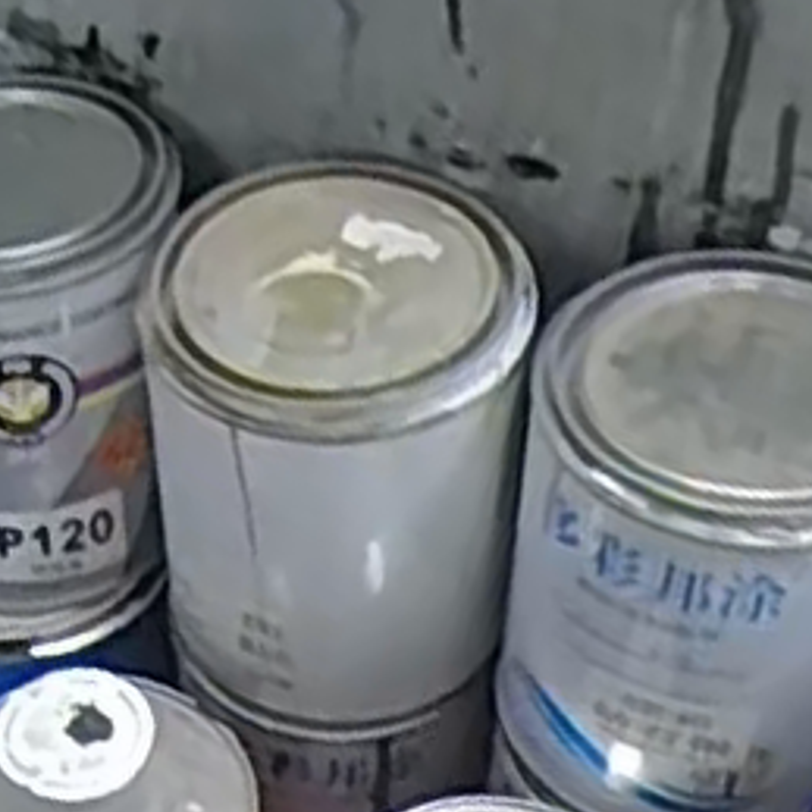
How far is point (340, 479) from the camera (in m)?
0.545
